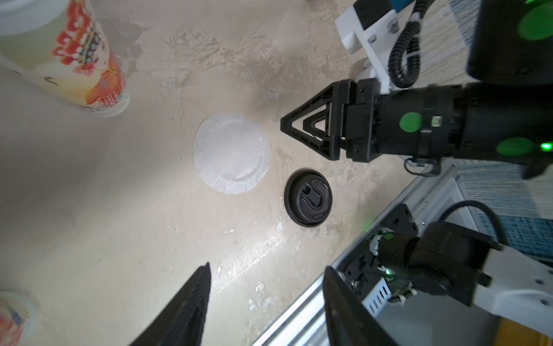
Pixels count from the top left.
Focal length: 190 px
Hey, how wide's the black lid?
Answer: 0.084 m
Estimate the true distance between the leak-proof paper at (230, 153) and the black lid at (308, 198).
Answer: 0.141 m
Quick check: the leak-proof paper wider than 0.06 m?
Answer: yep
